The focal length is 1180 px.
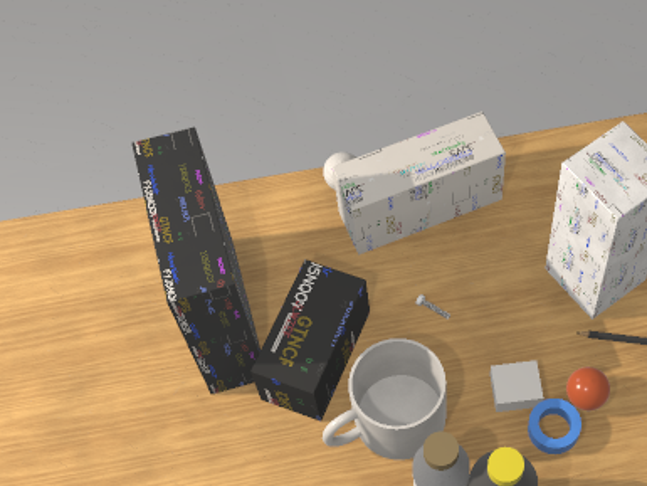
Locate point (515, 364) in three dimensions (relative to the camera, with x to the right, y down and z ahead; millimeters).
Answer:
(189, 120, 1154)

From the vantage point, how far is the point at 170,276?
1.020 meters

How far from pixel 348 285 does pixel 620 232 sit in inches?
10.69

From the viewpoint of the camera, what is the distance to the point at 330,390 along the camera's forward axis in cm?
116.3

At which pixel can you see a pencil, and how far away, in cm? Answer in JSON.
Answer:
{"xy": [629, 338], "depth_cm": 117.1}

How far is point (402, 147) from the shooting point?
3.946 ft

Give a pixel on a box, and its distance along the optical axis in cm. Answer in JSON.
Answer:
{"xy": [311, 340], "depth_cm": 113.0}

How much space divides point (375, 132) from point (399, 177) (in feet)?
4.210

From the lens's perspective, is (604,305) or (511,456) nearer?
(511,456)

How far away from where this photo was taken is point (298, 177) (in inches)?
51.52

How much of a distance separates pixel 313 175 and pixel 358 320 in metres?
0.201

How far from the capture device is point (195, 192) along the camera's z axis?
1058 mm

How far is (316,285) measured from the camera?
115.8 centimetres

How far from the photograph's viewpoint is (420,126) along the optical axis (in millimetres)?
2454

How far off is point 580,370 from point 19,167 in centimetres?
163.9

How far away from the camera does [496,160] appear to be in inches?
47.10

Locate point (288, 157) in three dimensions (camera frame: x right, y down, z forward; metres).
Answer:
(-0.072, -0.176, 2.447)
